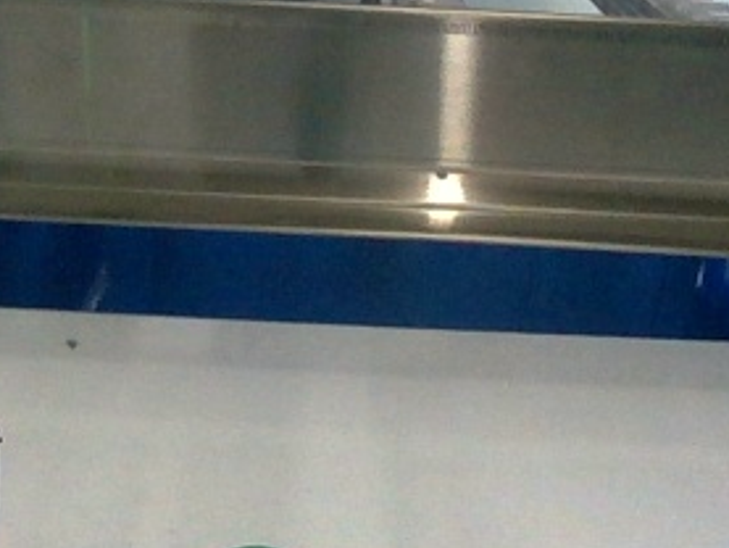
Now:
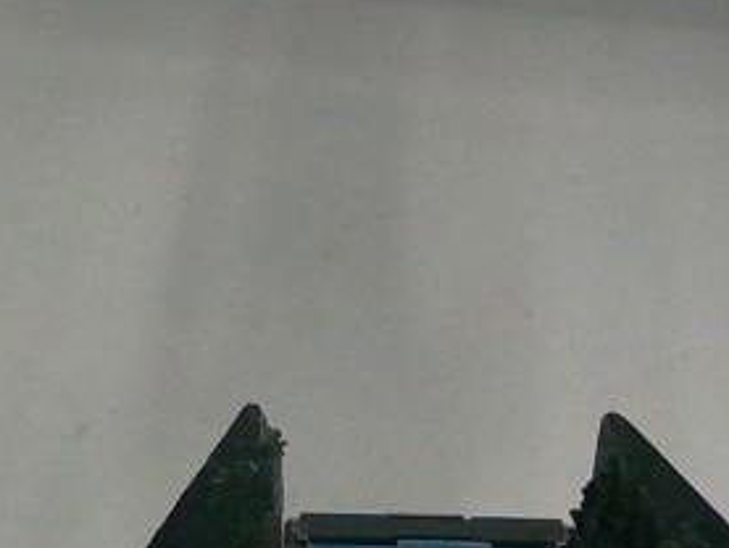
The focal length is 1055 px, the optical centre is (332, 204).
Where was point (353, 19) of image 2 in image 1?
[293, 386]
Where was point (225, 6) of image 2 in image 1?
[188, 380]
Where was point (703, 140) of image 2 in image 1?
[576, 467]
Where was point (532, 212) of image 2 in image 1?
[447, 528]
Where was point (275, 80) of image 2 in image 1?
[232, 435]
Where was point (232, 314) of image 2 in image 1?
out of view
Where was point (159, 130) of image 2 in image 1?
[140, 478]
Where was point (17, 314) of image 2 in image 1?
out of view
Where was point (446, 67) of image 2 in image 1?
[369, 420]
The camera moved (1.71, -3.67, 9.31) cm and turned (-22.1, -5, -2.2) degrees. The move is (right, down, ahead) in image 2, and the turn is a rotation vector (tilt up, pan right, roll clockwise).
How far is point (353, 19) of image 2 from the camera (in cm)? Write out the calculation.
Match in image 1: (293, 386)
Lens distortion: small
With the camera's turn undone = (293, 386) rotated by (22.1, 5, 2.2) degrees = (387, -26)
Disparity in y = -26 - 19 = -45 px
Pixels from centre = -26 - 204 = -230 px
Depth = (focal length * move down - pixels from centre * move ahead) / disparity = (1055 * (-3.67) - (-230) * 9.31) / (-45) = (-3871.85 - (-2141.3)) / (-45) = -1730.55 / (-45) = 38.5 cm
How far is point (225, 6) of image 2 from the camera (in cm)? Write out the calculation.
Match in image 1: (188, 380)
Lens distortion: small
With the camera's turn undone = (188, 380) rotated by (22.1, 5, 2.2) degrees = (282, -36)
Disparity in x = 282 - 225 = 57 px
Pixels from centre = 282 - 332 = -50 px
Depth = (focal length * move right - pixels from centre * move ahead) / disparity = (1055 * 1.71 - (-50) * 9.31) / 57 = (1804.05 - (-465.5)) / 57 = 2269.55 / 57 = 39.8 cm
